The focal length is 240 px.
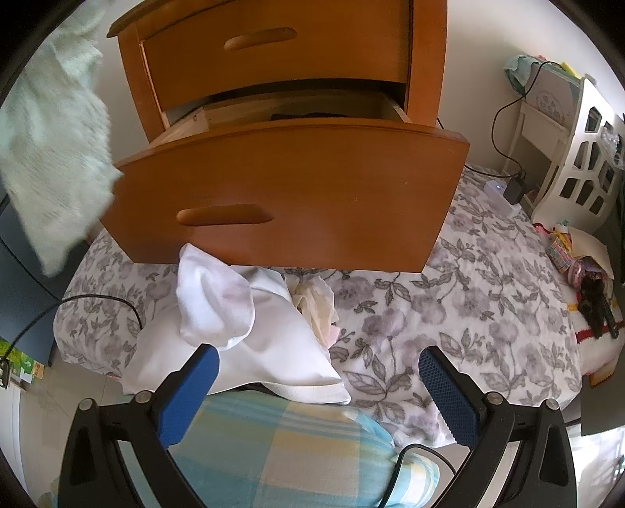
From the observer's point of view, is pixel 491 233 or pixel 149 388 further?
pixel 491 233

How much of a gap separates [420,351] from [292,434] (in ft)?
0.707

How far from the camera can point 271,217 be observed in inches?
7.66

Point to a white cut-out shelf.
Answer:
[582, 172]

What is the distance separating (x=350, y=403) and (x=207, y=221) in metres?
0.252

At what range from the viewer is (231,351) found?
20.2 cm

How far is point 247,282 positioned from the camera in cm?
24.9

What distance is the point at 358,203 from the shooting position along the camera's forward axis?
6.88 inches

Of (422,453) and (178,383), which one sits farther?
(422,453)

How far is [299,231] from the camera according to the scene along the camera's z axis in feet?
0.672

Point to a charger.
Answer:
(516, 190)

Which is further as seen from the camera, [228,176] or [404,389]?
[404,389]

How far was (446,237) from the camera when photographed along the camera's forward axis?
0.418 m

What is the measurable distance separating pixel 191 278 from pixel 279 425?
0.149 m

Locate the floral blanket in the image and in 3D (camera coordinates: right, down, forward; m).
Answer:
(449,313), at (0.207, 0.059, 0.330)

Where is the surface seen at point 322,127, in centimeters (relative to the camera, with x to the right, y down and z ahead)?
(0.3, -9.1, 12.8)

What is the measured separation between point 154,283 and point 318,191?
40.8 cm

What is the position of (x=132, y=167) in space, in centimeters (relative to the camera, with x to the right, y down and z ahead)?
(-16.3, -9.5, 14.9)

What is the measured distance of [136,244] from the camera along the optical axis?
23.7cm

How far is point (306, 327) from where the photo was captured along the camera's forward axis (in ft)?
0.858
